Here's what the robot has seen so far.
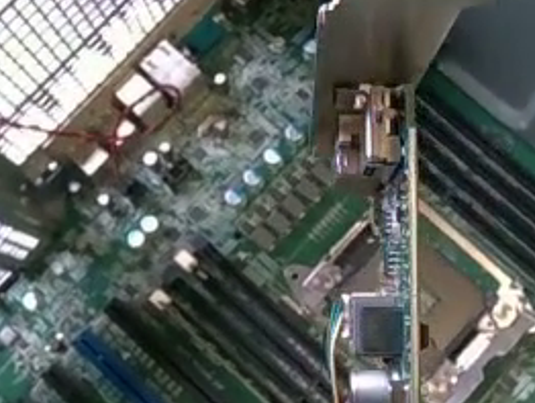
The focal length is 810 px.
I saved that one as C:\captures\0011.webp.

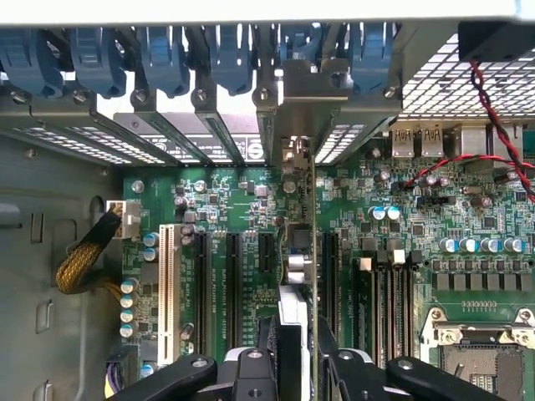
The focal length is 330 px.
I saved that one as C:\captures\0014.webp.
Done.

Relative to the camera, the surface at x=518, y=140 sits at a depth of 18.4 centimetres.
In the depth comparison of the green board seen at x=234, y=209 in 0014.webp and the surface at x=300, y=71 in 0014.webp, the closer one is the surface at x=300, y=71 in 0014.webp.
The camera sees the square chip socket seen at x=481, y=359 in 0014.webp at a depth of 20.5 centimetres.
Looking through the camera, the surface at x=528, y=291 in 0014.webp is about 20.5 centimetres away.
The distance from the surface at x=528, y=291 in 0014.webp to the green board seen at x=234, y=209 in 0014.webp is 19.3 centimetres.
